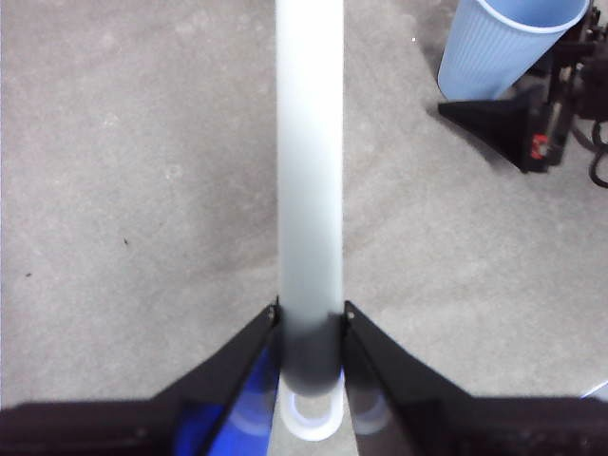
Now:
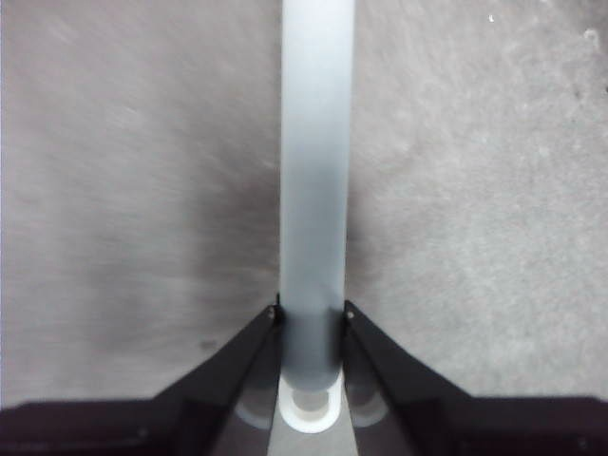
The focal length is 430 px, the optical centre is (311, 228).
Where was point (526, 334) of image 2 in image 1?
[479, 259]
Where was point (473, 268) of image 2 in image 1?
[434, 222]
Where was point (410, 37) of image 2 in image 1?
[358, 67]
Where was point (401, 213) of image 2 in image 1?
[378, 196]
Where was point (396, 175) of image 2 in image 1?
[369, 170]
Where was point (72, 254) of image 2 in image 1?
[166, 271]
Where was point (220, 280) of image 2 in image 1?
[267, 268]
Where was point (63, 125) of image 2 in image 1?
[134, 188]
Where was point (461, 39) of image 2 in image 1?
[395, 60]
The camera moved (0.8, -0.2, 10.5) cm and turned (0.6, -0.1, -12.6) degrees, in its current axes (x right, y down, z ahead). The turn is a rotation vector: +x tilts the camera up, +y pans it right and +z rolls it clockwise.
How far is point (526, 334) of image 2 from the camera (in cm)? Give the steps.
In image 1: (479, 259)
Lens distortion: small
Without the rotation = (479, 259) rotated by (-0.6, 0.1, 12.6) degrees = (469, 300)
Parallax in x = 469 - 526 = -57 px
Pixels from centre = 469 - 311 = 158 px
Depth = (focal length * move right - pixels from centre * move ahead) / parallax = (430 * 0.8 - 158 * 10.5) / (-57) = (344 - 1659) / (-57) = -1315 / (-57) = 23.1 cm
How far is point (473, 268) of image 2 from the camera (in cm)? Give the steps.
In image 1: (434, 222)
Lens distortion: small
Without the rotation = (434, 222) rotated by (-0.6, 0.1, 12.6) degrees = (433, 254)
Parallax in x = 433 - 473 = -40 px
Pixels from centre = 433 - 311 = 122 px
Depth = (focal length * move right - pixels from centre * move ahead) / parallax = (430 * 0.8 - 122 * 10.5) / (-40) = (344 - 1281) / (-40) = -937 / (-40) = 23.4 cm
